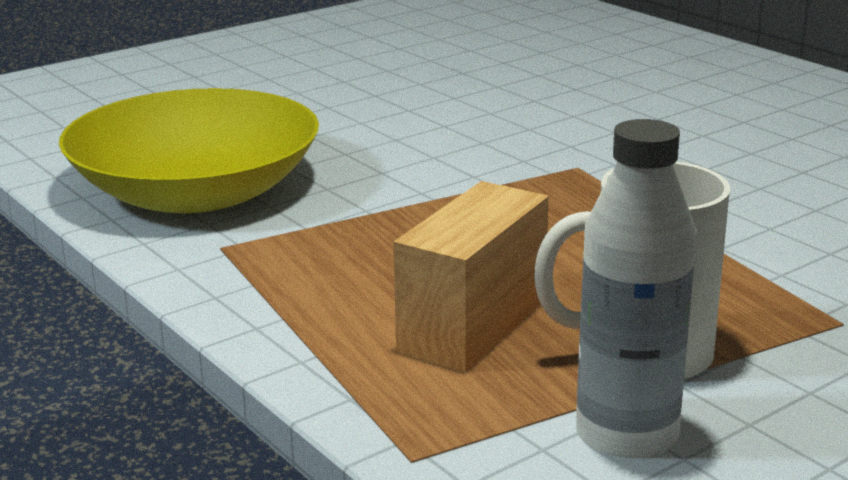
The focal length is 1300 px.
Give the depth of the bowl located at x=190, y=147 relative to the camera. 100.5 cm
Distance of the block located at x=468, y=274 from the lens? 69.4 cm
Range to the spot at x=309, y=298? 79.8 cm
please estimate depth for the bottle located at x=636, y=298 60.6 cm
Could you check if the spot at x=139, y=299 is closer to the camera than 100 cm? (Y/N) Y
Does the spot at x=596, y=310 appear closer to the camera than the spot at x=87, y=427 in this picture? (Y/N) Y
I'd like the distance from the camera to the spot at x=0, y=6. 448.0 cm
